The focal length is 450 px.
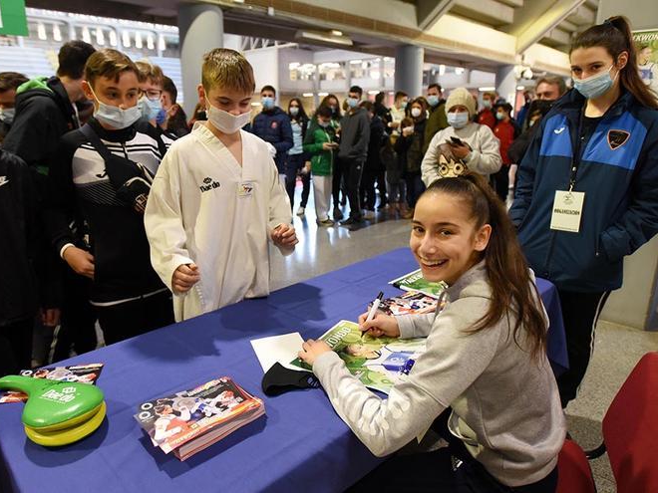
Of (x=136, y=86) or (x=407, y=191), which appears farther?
(x=407, y=191)

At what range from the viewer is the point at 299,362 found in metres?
1.25

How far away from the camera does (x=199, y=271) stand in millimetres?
1531

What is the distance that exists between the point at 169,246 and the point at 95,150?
1.82 feet

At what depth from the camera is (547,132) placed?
201cm

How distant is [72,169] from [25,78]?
1879mm

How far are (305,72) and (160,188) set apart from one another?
51.8 feet

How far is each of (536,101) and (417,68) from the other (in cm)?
567

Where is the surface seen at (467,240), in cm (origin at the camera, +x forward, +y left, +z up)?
(107, -32, 1)

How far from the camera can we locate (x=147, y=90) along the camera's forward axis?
282 cm

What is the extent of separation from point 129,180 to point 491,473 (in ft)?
4.79

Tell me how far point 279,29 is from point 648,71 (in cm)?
595

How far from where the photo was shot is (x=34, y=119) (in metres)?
2.02

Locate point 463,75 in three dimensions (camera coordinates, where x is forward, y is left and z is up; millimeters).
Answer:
(16454, -4752, 6124)

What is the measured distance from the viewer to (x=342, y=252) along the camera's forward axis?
192 inches

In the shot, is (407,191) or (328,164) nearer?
(328,164)

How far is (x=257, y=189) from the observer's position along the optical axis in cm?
162

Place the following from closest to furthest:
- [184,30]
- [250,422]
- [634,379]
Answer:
[250,422] < [634,379] < [184,30]

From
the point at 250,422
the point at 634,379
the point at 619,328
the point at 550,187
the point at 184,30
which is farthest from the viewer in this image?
the point at 184,30

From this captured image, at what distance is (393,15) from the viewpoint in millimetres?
8553

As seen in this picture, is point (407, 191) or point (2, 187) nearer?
point (2, 187)

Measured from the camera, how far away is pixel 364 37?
335 inches

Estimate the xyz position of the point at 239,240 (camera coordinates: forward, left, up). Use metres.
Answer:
(1.61, 0.32, 0.02)
